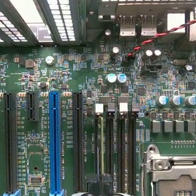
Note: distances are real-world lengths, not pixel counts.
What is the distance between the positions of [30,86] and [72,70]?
0.04m

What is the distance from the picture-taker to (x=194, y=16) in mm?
170

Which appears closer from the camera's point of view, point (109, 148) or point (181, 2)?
point (181, 2)

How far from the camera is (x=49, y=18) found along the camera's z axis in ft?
0.45

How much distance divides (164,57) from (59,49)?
0.10m

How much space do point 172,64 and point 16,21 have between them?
0.449 feet

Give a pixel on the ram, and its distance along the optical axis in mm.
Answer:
(100,146), 189 mm

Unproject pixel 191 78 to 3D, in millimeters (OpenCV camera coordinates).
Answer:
(86, -18, 198)

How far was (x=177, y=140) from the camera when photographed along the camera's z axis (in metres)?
0.19

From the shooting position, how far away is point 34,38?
0.17 meters

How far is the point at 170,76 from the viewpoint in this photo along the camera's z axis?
0.20 metres

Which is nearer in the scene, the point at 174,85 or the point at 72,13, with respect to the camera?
the point at 72,13

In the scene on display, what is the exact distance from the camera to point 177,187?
0.19 m

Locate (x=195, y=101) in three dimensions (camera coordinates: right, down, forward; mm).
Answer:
(85, 3, 189)

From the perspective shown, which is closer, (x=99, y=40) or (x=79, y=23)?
(x=79, y=23)

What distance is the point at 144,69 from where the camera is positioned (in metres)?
0.19

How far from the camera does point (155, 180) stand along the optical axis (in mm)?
186

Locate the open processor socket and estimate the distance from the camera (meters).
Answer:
(184,181), 0.190 meters

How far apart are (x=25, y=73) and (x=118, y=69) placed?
8.5cm
